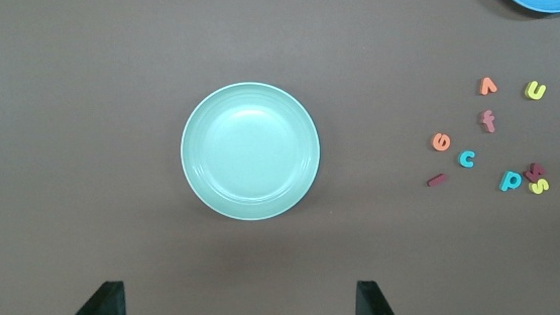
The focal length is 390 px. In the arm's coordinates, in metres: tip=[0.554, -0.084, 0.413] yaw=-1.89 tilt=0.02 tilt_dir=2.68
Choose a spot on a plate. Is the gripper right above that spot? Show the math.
Plate: at (248, 142)
Where the gripper would land: (260, 153)
Error right in the picture: about -0.017 m
Error up in the picture: about 0.016 m
Picture right, in the arm's axes = (cos(yaw), sin(yaw)) = (cos(-1.89), sin(-1.89)) = (-0.314, -0.949)
Picture up, in the arm's axes = (-sin(yaw), cos(yaw)) = (0.949, -0.314)
Move = error right * picture right + error up * picture up = -0.017 * (-0.314, -0.949) + 0.016 * (0.949, -0.314) = (0.021, 0.011) m
New position = tip + move = (0.554, -0.084) + (0.021, 0.011) = (0.575, -0.073) m
Distance to move = sqrt(0.021^2 + 0.011^2) = 0.024 m
Lined up (within 0.02 m)? 0.024 >= 0.02, so no
